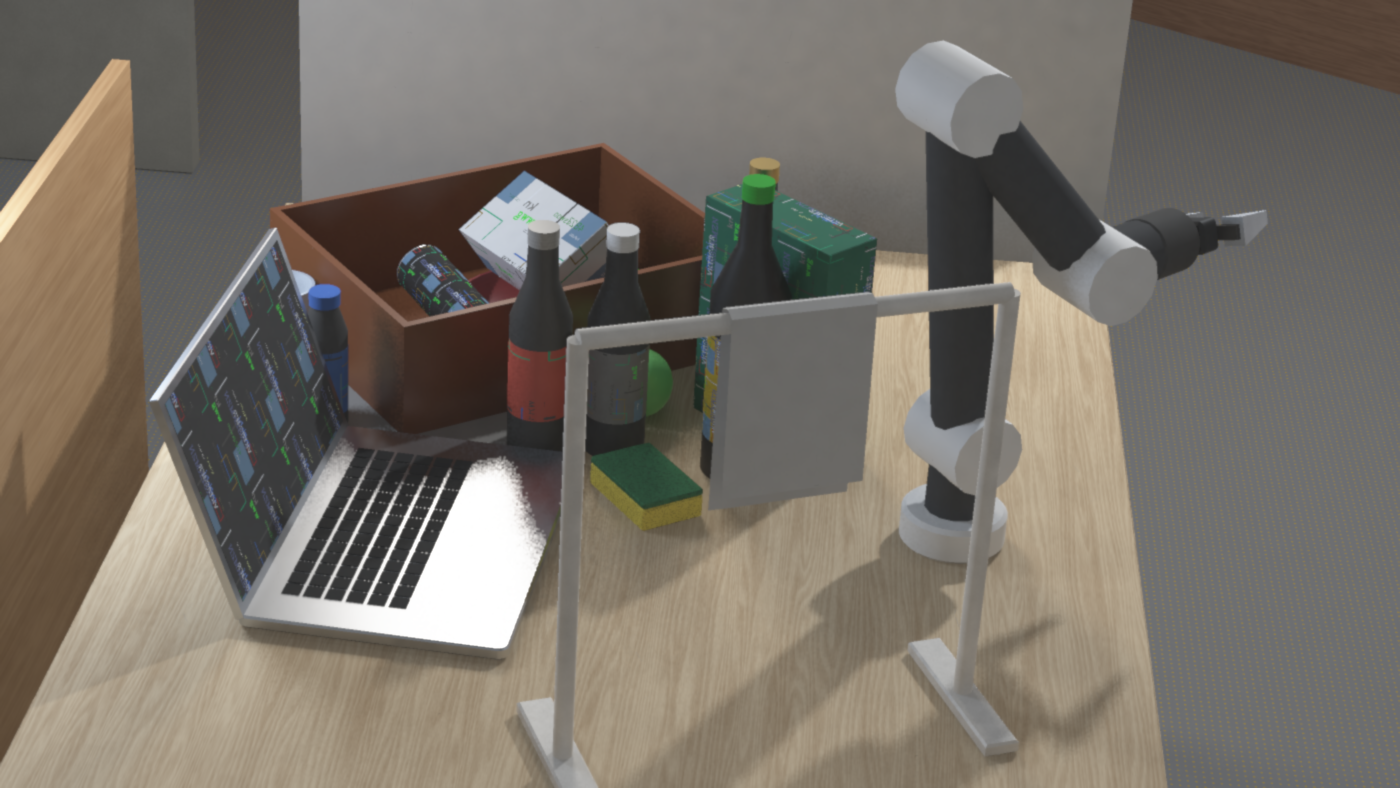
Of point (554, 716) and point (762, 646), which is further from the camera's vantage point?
point (762, 646)

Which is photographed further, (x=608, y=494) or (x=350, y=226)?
(x=350, y=226)

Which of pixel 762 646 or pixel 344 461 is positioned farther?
pixel 344 461

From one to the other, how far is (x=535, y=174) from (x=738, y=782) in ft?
3.202

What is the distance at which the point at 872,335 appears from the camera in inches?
82.35

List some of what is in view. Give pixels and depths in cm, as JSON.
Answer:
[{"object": "laptop", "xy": [345, 492], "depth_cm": 253.1}]

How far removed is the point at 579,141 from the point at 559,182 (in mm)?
226

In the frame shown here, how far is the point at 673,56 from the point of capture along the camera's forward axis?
3.153 metres

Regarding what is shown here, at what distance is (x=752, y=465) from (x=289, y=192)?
9.413 feet

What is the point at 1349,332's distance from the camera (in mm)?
4579

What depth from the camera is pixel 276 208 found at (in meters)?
2.817

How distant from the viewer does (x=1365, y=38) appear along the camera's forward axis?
5559 mm

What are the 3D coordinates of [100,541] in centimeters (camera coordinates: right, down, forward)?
(-68.1, 16.7, 311.3)

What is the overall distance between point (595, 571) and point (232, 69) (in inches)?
121.67

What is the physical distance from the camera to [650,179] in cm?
293.3

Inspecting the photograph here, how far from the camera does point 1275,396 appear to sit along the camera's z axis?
14.306 feet

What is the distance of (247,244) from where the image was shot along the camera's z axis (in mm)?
4646

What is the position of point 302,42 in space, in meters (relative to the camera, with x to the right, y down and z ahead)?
(-0.461, -0.408, 3.178)
